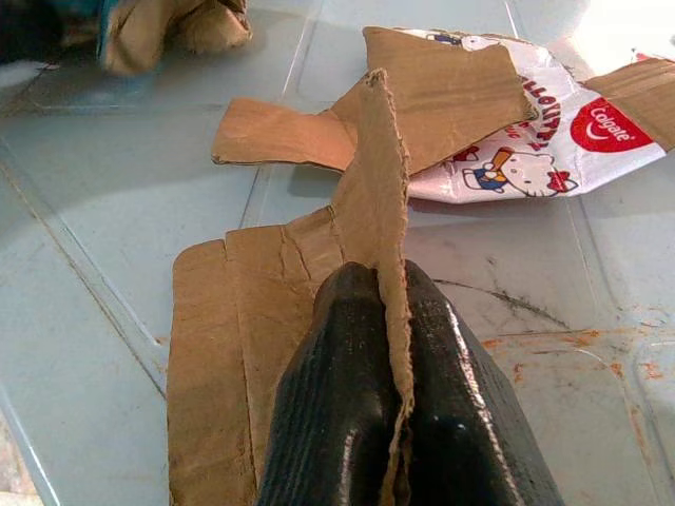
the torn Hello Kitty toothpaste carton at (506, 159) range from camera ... 12.8 centimetres.
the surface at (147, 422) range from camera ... 9.7 centimetres.
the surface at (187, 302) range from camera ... 10.6 centimetres.
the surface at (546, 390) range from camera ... 9.8 centimetres.
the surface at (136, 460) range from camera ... 9.0 centimetres.
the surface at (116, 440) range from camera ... 9.4 centimetres.
